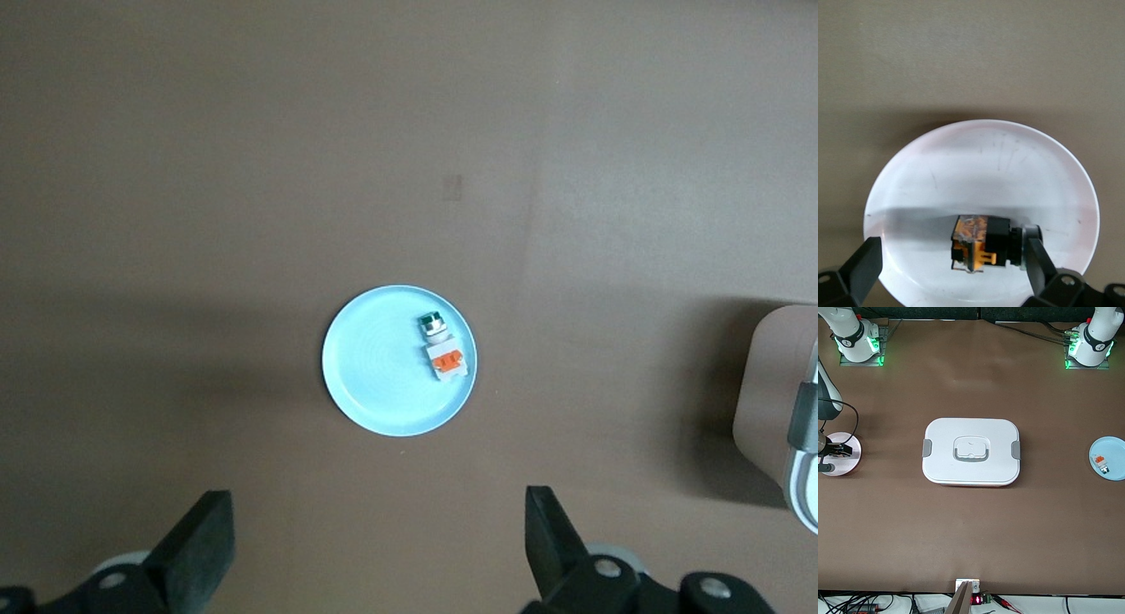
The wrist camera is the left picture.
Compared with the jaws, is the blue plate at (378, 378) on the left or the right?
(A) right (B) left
B
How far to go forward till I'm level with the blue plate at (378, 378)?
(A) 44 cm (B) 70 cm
A
